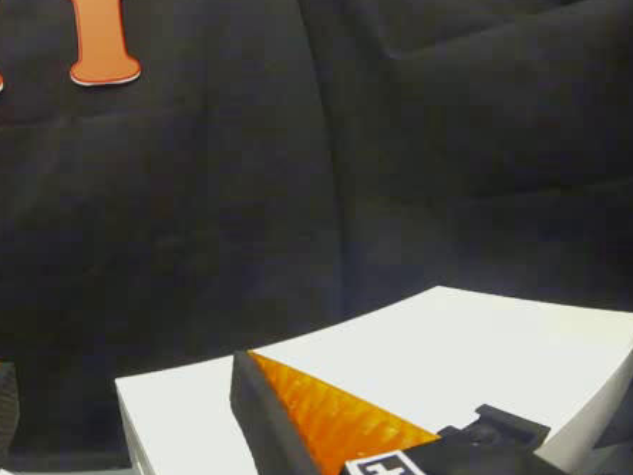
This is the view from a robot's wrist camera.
Work out how far the point at <158, 212> is from the point at <323, 67>. Report lengths in mm. Reply in plain English. Answer: The segment joining the point at <158, 212> and the point at <323, 67> has a length of 647 mm.
Which one's nearer, the point at <61, 235> or the point at <272, 12>? Reply in plain English. Answer: Between the point at <61, 235> and the point at <272, 12>, the one more in the foreground is the point at <61, 235>.
Can you tell how far the point at <101, 330> is from the camera, in mm? Reply in plain English. Answer: The picture puts the point at <101, 330> at a depth of 1087 mm.
Going by depth from the camera, is the point at <141, 189> the nearer one relative to the point at <315, 282>? Yes or no? Answer: Yes
Guess how far the point at <323, 67> is from the lens. Report lengths in mm. Reply in plain English. Answer: In this image, the depth of the point at <323, 67> is roughly 1235 mm.
